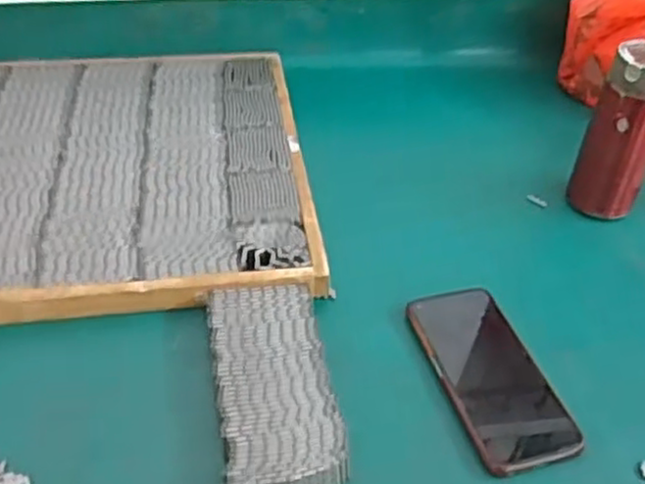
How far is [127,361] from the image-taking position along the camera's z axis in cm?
55.1

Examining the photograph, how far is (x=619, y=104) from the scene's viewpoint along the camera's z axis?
2.095 ft

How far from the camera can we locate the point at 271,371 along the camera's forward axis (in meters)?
0.516

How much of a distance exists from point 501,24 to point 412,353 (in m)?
0.515

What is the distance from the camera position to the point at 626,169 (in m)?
0.671

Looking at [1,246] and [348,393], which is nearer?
[348,393]

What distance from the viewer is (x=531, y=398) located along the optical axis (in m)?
0.523

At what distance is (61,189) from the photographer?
65.6cm

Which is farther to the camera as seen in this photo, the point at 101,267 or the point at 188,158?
the point at 188,158

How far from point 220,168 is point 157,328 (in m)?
0.187

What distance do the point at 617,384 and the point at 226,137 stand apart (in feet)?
1.401

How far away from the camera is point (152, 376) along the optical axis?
0.540 meters

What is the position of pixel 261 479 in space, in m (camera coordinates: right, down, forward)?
(-0.039, 0.150, 0.452)

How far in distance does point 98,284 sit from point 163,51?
1.250 feet

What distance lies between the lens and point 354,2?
865mm

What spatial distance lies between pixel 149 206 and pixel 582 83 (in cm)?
52.8

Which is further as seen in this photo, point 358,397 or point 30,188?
point 30,188

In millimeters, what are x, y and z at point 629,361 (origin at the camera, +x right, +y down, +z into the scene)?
(244, 95, 568)

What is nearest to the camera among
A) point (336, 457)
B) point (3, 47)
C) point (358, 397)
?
point (336, 457)

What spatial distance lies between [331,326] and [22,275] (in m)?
0.248

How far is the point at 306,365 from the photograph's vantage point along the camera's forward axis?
523 millimetres

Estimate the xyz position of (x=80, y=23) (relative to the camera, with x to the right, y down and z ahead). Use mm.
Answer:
(-278, -252, 843)

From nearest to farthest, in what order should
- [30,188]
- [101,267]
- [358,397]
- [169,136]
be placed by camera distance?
1. [358,397]
2. [101,267]
3. [30,188]
4. [169,136]
